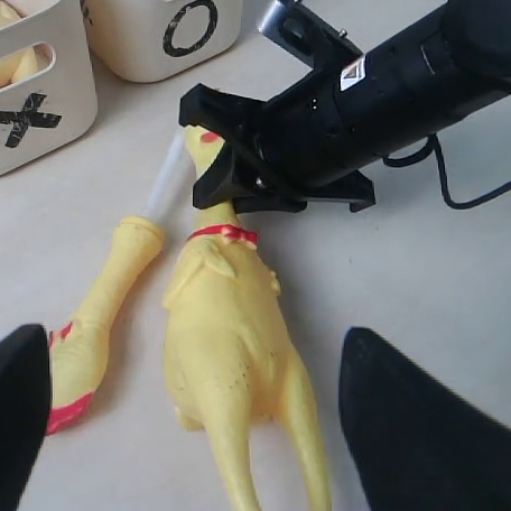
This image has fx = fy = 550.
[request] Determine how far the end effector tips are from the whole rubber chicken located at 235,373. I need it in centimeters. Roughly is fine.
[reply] 19
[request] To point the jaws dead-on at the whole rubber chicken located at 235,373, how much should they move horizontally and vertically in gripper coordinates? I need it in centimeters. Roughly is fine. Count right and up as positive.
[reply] (2, -11)
